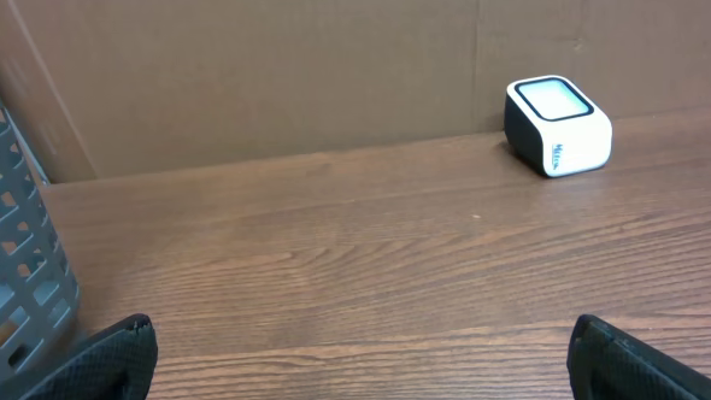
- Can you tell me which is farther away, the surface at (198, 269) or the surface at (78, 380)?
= surface at (198, 269)
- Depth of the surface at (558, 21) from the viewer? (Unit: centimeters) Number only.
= 54
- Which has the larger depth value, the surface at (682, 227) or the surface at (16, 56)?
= surface at (16, 56)
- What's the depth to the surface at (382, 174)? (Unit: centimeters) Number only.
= 54
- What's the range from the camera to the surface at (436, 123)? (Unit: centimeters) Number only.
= 62
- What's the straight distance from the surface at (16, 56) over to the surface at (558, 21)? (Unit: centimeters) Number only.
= 82
